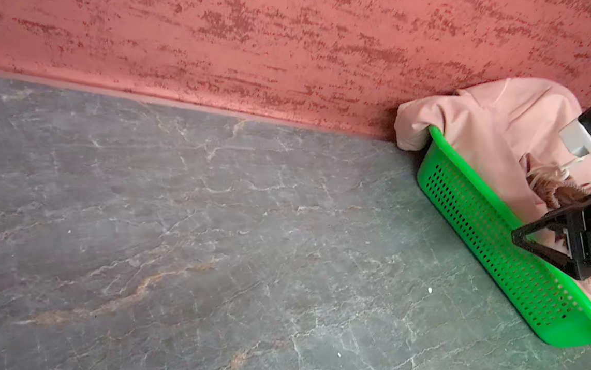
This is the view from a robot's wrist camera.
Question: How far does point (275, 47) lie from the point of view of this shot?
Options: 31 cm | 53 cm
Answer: 53 cm

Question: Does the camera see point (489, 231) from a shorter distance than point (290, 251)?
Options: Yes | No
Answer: No

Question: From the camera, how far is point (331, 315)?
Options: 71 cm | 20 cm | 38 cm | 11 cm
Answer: 38 cm

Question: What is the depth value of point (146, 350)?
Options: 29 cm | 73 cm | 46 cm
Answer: 29 cm

